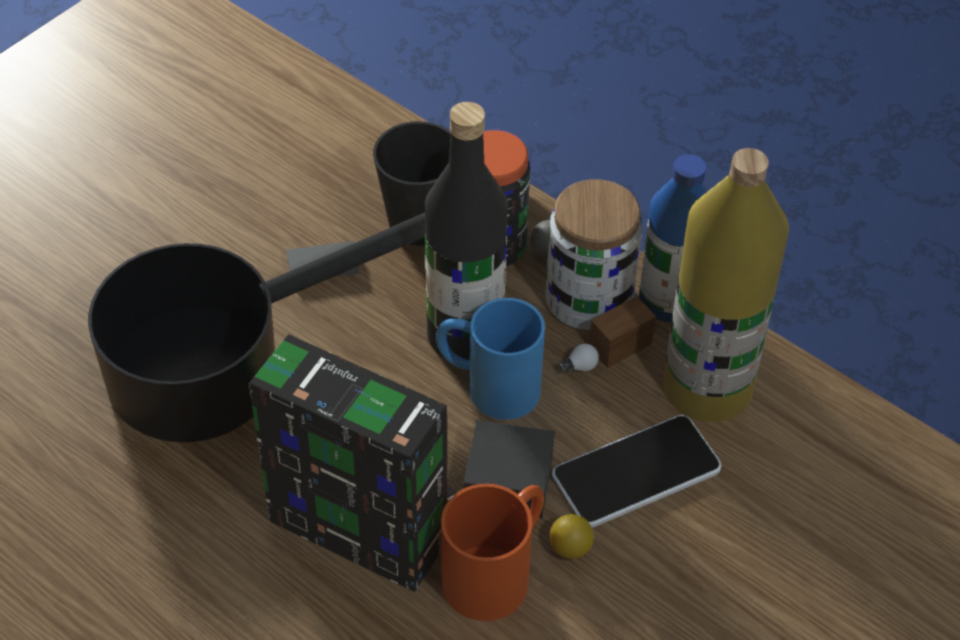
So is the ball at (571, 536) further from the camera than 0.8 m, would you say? Yes
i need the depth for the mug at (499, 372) ~1.61 m
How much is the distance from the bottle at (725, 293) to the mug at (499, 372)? ~0.23 m
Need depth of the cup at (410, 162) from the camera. ~1.80 m
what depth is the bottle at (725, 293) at ~1.52 m
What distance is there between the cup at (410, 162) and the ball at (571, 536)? ~0.47 m
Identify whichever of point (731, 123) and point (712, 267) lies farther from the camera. Point (731, 123)
